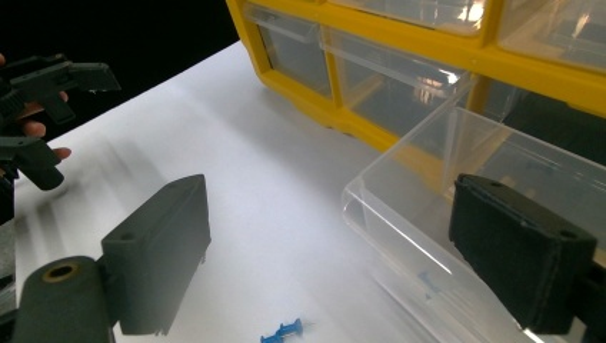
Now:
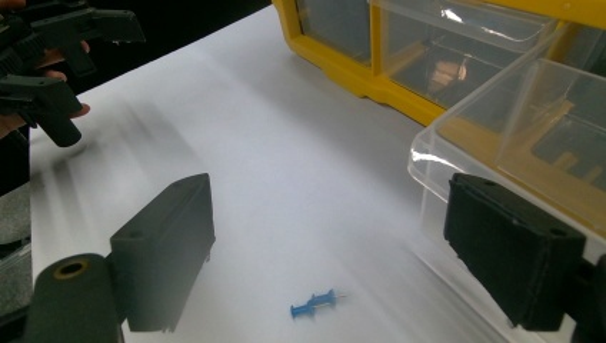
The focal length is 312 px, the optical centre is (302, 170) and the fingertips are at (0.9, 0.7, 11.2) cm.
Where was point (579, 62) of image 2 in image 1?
[500, 103]
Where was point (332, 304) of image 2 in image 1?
[299, 333]
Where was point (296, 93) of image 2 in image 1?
[268, 125]
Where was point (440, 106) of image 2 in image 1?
[395, 137]
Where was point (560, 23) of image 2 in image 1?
[473, 74]
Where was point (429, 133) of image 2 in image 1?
[357, 184]
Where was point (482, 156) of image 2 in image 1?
[430, 183]
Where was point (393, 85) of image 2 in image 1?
[354, 116]
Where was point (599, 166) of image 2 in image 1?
[533, 188]
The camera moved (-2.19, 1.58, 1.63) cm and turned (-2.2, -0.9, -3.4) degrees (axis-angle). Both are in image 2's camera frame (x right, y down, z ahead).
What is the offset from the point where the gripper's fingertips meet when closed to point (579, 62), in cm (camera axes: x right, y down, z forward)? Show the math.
In image 1: (500, 103)
Lens distortion: small
Corrected for the turn = (500, 103) rotated by (2.2, 0.9, 3.4) degrees = (513, 102)
Shift in x = 513 - 579 = -66 px
Pixels from centre = 513 - 302 = 211 px
Depth = (focal length * move right - pixels from centre * move ahead) / shift = (312 * (-2.19) - 211 * 1.63) / (-66) = (-683.28 - 343.93) / (-66) = -1027.21 / (-66) = 15.6 cm
Right of the camera ~ 14.0 cm
Down from the camera ~ -5.5 cm
Offset = (right, down, depth) - fingertips = (14.0, -5.5, 15.6) - (0.9, 0.7, 11.2) = (13.1, -6.2, 4.4) cm
Between the fingers? no
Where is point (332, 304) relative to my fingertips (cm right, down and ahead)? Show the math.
In image 1: (299, 333)
Lens distortion: small
Corrected for the turn = (299, 333) rotated by (2.2, 0.9, 3.4) degrees = (295, 318)
Shift in x = 295 - 332 = -37 px
Pixels from centre = 295 - 302 = -7 px
Depth = (focal length * move right - pixels from centre * move ahead) / shift = (312 * (-2.19) - (-7) * 1.63) / (-37) = (-683.28 - (-11.41)) / (-37) = -671.87 / (-37) = 18.2 cm
Right of the camera = (x - centre x) * depth / focal length = (332 - 302) * 18.2 / 312 = 1.8 cm
Down from the camera = (y - centre y) * depth / focal length = (304 - 170) * 18.2 / 312 = 7.8 cm
Offset = (right, down, depth) - fingertips = (1.8, 7.8, 18.2) - (0.9, 0.7, 11.2) = (0.9, 7.1, 7.0) cm
Between the fingers? no
